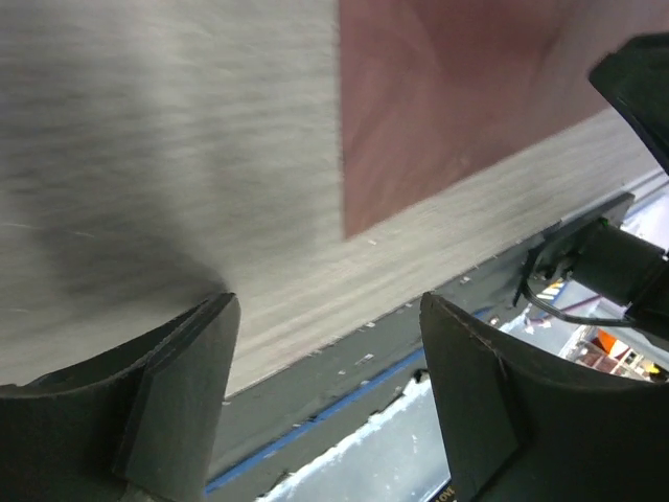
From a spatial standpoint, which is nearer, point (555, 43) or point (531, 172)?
point (555, 43)

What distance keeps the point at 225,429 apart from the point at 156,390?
127 mm

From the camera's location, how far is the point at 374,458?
359 mm

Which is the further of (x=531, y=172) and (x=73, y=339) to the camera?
(x=531, y=172)

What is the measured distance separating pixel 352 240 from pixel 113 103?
11.1 centimetres

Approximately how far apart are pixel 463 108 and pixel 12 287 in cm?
17.9

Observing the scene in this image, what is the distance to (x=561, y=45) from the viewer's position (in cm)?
21.1

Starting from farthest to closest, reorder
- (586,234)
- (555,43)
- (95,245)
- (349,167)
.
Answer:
(586,234) → (555,43) → (349,167) → (95,245)

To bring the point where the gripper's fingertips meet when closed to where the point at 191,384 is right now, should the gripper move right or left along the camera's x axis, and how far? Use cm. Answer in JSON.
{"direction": "left", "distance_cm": 3.4}

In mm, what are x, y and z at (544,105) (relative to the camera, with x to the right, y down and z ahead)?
(118, -84, 231)

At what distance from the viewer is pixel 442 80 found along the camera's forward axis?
0.167m

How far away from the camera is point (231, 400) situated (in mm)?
188

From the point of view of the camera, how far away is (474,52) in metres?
0.170

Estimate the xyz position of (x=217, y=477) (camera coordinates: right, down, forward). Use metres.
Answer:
(-0.062, 0.117, 0.213)

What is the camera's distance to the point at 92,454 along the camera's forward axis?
0.205ft

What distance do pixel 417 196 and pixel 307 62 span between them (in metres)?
0.093

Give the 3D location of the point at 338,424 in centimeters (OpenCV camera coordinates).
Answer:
(0.2, 11.3, 27.2)

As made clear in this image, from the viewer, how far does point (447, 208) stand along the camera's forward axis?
0.733 feet

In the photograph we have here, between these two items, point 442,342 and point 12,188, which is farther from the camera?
point 442,342

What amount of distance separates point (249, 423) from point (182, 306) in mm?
94

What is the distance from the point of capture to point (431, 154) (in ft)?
0.617

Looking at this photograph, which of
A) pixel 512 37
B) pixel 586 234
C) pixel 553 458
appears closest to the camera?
pixel 553 458

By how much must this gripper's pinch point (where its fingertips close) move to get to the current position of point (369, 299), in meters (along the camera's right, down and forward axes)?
(0.022, 0.007, 0.071)

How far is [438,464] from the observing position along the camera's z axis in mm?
529

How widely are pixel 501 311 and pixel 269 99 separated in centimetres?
31.9

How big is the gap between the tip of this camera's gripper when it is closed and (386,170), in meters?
0.064

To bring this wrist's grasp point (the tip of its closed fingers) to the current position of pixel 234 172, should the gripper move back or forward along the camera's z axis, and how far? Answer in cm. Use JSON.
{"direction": "back", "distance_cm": 2.1}
